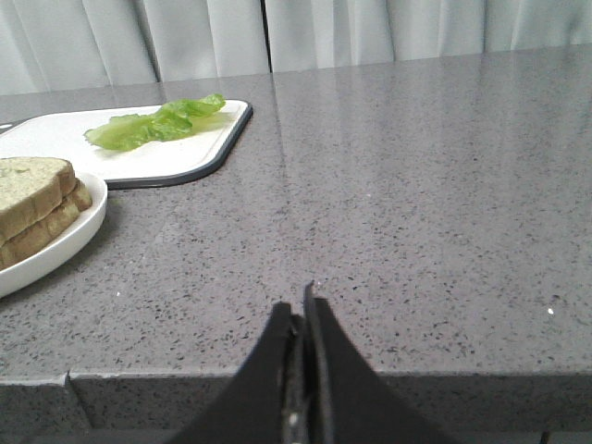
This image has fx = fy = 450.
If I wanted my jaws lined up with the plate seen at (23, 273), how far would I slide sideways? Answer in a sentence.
Laterally, the plate seen at (23, 273) lies away from the gripper tips by 15.8 centimeters left.
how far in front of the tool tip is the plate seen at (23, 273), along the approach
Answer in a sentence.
Along where the gripper points, the separation between its tips and the plate seen at (23, 273) is 13.4 centimeters.
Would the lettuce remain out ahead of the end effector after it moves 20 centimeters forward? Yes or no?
yes
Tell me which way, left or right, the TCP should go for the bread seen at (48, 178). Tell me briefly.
The bread seen at (48, 178) lies to the gripper's left.
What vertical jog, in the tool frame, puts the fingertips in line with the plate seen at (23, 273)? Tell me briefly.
The gripper should go 5.4 centimeters down.
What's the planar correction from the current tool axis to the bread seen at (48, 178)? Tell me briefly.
You'd move 17.7 centimeters left and 2.1 centimeters down.
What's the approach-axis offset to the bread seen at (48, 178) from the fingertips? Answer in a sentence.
The forward offset of the bread seen at (48, 178) from the gripper's fingertips along the gripper's axis is 21.2 centimeters.
